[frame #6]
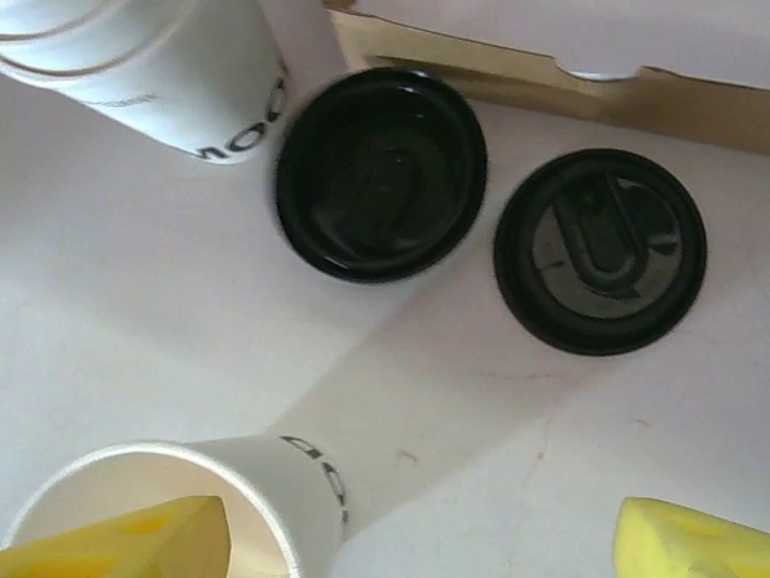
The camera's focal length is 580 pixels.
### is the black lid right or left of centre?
right

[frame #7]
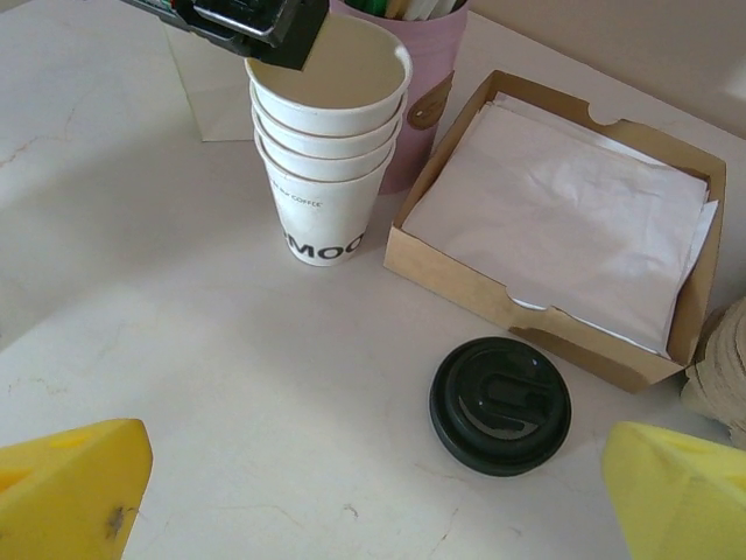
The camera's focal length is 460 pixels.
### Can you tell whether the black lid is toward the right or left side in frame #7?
right

